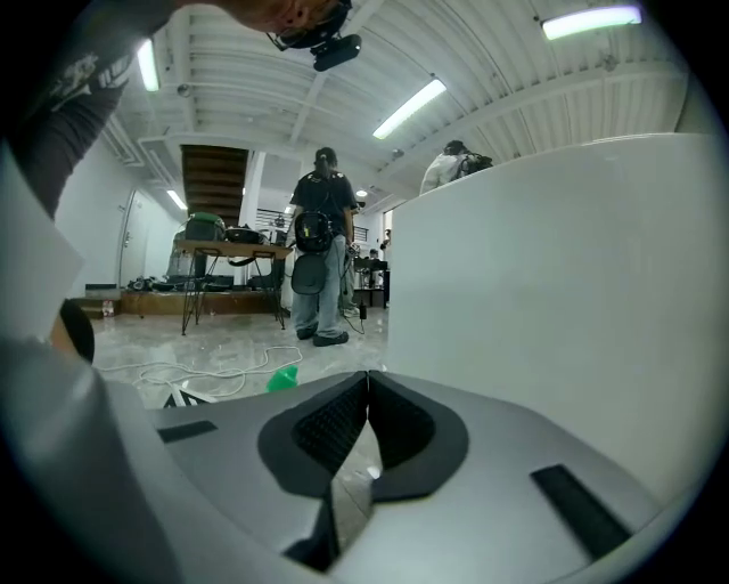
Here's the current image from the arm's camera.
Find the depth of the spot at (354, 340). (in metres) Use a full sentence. The spot at (354, 340) has a depth from the camera of 1.32 m.
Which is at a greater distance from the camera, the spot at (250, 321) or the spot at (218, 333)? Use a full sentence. Depth comparison of the spot at (250, 321) and the spot at (218, 333): the farther is the spot at (250, 321).
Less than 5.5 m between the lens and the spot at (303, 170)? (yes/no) yes
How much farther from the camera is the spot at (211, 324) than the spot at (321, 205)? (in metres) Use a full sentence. The difference in camera distance, the spot at (211, 324) minus the spot at (321, 205), is 0.27 m.
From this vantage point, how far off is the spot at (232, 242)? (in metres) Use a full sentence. In camera coordinates, the spot at (232, 242) has a depth of 1.18 m.
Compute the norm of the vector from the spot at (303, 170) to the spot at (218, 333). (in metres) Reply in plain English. Straight-line distance, the spot at (303, 170) to the spot at (218, 333): 2.88 m.
